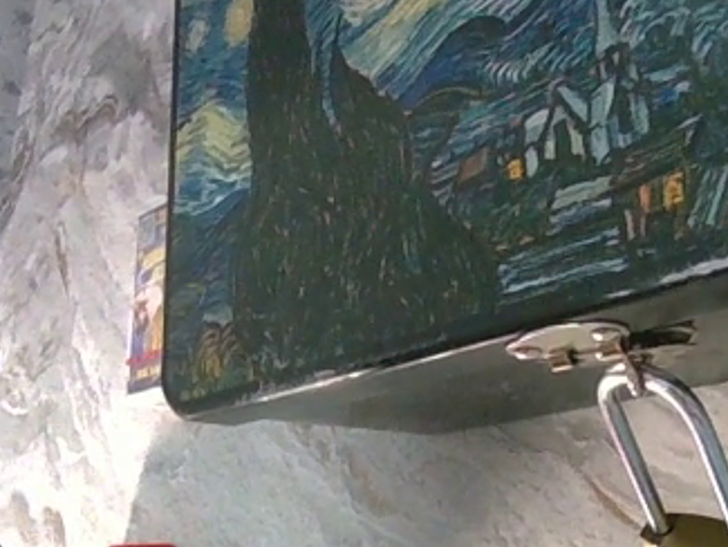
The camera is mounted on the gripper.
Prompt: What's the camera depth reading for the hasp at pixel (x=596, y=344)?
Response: 142 millimetres

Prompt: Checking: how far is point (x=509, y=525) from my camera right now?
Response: 240 millimetres

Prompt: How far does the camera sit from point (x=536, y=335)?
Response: 142 millimetres

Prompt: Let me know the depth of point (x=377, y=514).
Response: 283 millimetres

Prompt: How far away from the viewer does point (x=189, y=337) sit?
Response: 222 millimetres

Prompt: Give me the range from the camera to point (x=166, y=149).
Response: 449 millimetres

